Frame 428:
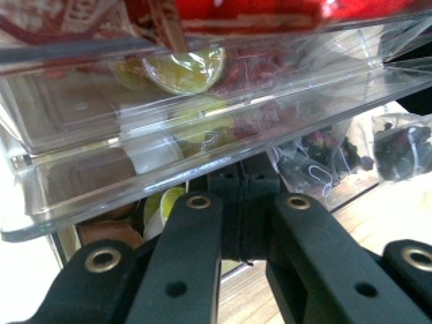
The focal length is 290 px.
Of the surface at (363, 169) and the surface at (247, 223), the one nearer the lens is the surface at (247, 223).
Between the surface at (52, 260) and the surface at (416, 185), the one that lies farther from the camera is the surface at (416, 185).
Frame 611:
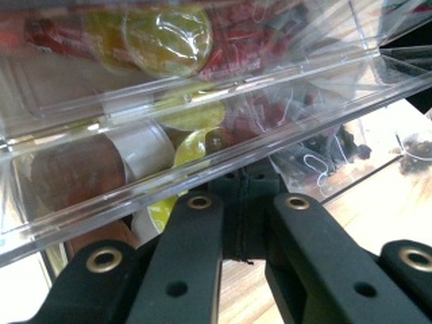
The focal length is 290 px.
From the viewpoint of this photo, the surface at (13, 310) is 18.4 cm away.
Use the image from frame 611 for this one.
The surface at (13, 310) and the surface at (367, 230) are 29.4 cm apart.
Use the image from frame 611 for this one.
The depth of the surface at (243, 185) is 8.7 cm.
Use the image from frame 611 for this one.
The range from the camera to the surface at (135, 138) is 16.9 cm.
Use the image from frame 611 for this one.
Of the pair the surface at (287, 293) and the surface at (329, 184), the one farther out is the surface at (329, 184).
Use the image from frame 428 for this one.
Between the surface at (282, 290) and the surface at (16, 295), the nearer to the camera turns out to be the surface at (282, 290).
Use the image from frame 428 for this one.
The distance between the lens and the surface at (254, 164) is 9.9 cm.
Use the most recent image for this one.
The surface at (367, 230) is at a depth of 28.2 cm.
